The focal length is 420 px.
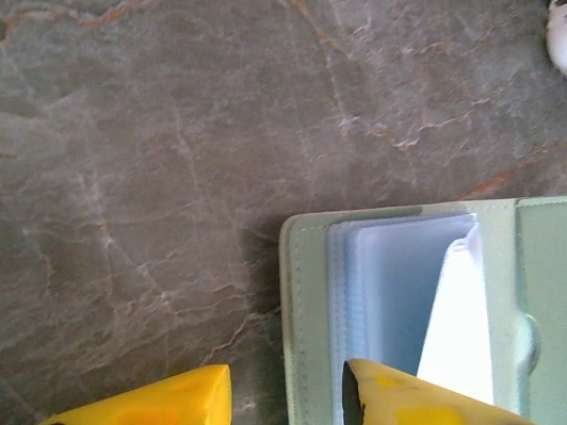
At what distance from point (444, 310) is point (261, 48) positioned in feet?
0.295

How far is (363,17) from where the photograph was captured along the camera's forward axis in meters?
0.130

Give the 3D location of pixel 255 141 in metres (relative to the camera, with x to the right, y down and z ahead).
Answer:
(-0.007, -0.018, 0.107)

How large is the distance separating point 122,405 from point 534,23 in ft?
0.719

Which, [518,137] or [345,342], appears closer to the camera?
[345,342]

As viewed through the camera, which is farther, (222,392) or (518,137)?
(518,137)

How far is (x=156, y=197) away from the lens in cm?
9.2

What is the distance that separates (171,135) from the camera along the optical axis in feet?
0.310

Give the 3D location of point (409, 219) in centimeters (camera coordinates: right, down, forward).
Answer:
(3.8, 0.2, 12.5)

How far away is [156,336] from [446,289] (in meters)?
0.083

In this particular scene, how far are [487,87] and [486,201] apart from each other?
0.161ft

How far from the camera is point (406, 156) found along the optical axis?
0.139 m

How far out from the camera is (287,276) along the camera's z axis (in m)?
0.108

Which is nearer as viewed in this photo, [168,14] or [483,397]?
[168,14]

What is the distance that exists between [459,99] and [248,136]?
0.304 feet

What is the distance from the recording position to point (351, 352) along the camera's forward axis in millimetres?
108

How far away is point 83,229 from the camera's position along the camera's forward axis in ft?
0.273

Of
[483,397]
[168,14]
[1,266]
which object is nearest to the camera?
[1,266]

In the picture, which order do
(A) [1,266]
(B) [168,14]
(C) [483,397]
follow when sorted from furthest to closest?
1. (C) [483,397]
2. (B) [168,14]
3. (A) [1,266]

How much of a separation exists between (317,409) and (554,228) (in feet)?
0.366

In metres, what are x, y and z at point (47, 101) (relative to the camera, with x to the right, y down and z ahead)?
(-0.046, -0.021, 0.081)

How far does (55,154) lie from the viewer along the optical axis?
0.081m

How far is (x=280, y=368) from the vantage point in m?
0.108
